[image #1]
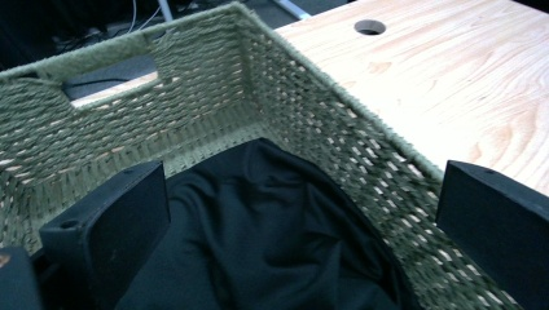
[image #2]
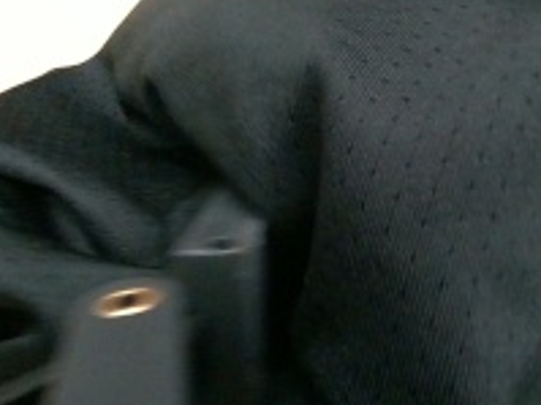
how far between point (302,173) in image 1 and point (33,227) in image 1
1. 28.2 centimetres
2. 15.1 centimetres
1
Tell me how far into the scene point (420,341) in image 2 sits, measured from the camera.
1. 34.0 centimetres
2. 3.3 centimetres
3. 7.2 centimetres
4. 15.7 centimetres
3
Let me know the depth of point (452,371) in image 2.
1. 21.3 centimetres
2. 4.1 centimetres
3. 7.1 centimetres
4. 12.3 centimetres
3
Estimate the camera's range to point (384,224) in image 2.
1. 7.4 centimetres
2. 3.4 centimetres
1
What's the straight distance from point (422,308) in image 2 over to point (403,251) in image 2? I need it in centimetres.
0.7 centimetres
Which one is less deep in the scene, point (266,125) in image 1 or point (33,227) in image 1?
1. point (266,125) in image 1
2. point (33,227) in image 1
2
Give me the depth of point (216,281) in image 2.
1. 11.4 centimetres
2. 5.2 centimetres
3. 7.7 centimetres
3
